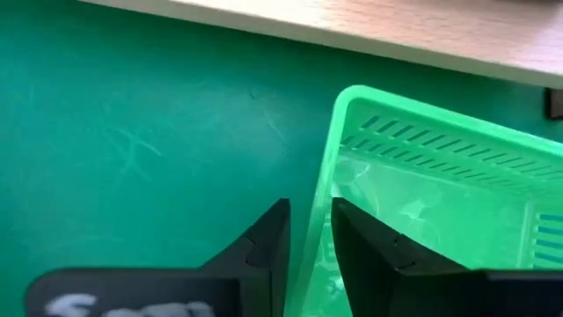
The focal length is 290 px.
Q1. Does the green basket at column 422, row 202 sit beyond the 66 millimetres mark from the camera? (Y/N)
A1. Y.

Q2. Does the surface at column 324, row 50 sit beyond the 300 millimetres mark from the camera? (Y/N)
A2. N.

Q3. Does the surface at column 465, row 132 sit beyond the 39 millimetres mark from the camera? (Y/N)
A3. Y.

Q4. Does the surface at column 205, row 15 sit beyond the 180 millimetres mark from the camera? (Y/N)
A4. N.

Q5. Does the surface at column 91, row 228 sit beyond the 200 millimetres mark from the camera? (Y/N)
A5. N.

